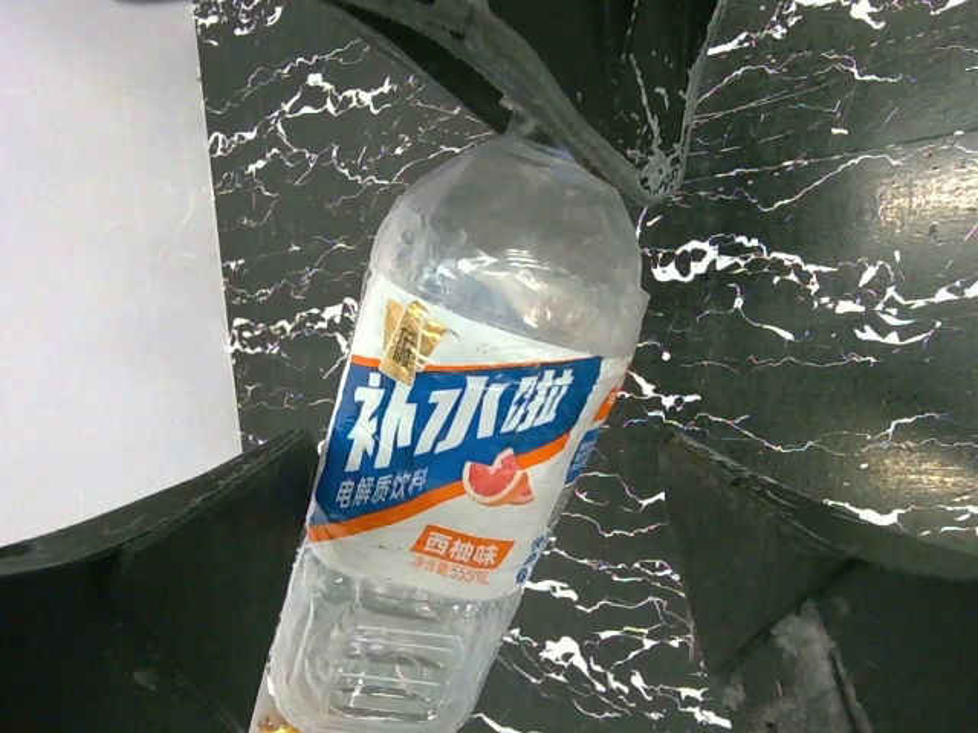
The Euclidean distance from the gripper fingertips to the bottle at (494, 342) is 0.039 metres.
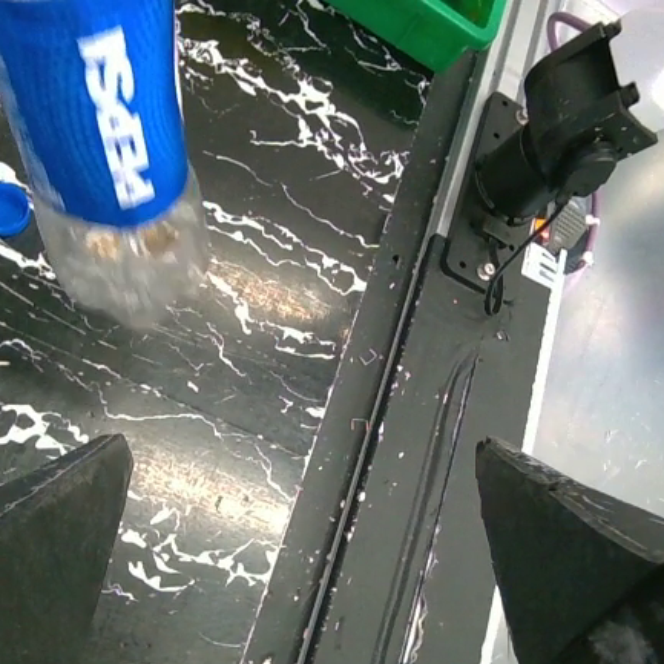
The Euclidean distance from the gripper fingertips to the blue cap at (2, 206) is 0.311 metres.
